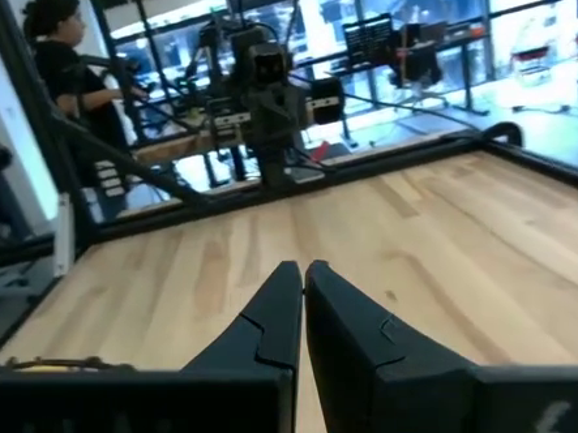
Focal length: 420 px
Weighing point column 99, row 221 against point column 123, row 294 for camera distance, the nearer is point column 123, row 294.
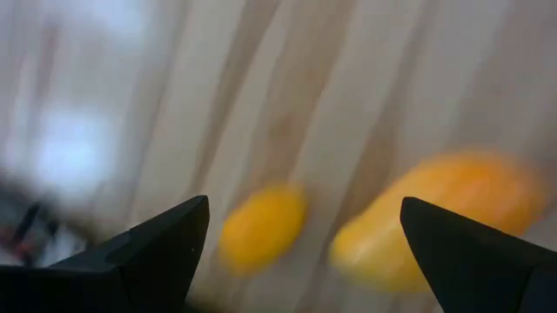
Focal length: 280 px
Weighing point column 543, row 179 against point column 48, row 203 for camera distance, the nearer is point column 543, row 179.
